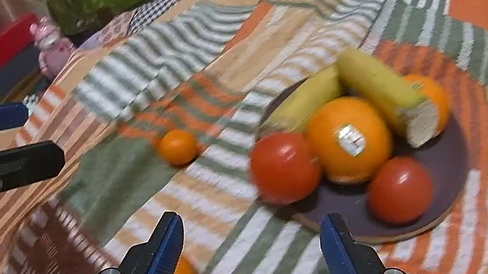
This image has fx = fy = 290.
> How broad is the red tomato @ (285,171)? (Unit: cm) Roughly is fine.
The red tomato @ (285,171) is approximately 4 centimeters in width.
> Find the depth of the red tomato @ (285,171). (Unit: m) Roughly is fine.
From the viewpoint of this photo, the red tomato @ (285,171) is 0.18 meters away.
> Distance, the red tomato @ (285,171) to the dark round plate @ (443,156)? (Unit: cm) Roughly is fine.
The distance of the red tomato @ (285,171) from the dark round plate @ (443,156) is about 15 centimeters.
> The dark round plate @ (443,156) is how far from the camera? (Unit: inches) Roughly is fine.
The camera sees the dark round plate @ (443,156) at a depth of 8 inches.
